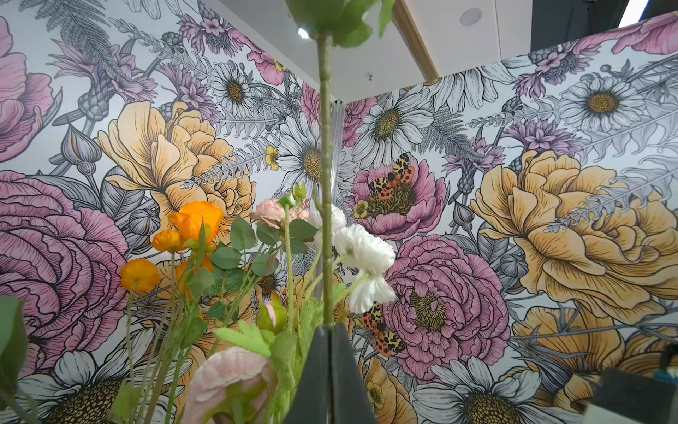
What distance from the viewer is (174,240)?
32.8 centimetres

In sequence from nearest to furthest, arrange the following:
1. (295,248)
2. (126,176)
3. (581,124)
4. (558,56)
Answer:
(295,248)
(126,176)
(581,124)
(558,56)

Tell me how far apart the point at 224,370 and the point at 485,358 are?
2.024 ft

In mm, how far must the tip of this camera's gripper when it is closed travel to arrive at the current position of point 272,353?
73

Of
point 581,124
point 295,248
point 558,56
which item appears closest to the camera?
point 295,248

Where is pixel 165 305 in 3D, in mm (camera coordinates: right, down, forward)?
(-349, 202, 505)

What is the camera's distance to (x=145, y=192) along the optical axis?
47.9 centimetres

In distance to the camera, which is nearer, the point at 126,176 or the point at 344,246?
the point at 344,246

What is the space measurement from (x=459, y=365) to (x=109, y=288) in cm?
76.8

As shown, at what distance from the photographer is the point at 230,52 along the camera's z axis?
618mm

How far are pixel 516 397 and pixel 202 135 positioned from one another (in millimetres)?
889

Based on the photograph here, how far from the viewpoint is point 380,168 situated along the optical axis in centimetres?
79.6

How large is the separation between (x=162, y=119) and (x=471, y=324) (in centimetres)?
82.8

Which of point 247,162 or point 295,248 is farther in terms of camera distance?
point 247,162

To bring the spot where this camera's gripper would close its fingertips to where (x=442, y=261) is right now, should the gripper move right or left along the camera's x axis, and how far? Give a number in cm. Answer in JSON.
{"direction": "right", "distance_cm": 30.2}

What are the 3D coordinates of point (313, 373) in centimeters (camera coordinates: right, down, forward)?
(-0.5, 4.6, 6.9)

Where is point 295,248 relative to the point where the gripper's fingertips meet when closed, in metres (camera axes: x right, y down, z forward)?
(-0.055, 0.015, 0.289)

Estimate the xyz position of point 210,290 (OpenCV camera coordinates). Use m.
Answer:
(-0.167, 0.113, 0.333)

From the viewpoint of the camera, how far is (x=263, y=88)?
2.276 ft

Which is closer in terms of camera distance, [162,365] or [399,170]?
[162,365]

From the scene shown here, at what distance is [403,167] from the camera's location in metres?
0.746

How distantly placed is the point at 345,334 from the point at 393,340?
70.4 cm

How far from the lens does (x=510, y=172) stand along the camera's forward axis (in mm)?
577

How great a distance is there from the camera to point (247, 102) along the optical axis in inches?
25.74

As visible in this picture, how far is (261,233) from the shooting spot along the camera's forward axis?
362mm

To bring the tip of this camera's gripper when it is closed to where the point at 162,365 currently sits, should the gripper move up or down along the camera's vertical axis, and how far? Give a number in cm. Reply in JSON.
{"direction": "down", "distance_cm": 13.6}

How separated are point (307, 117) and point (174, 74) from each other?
0.407 m
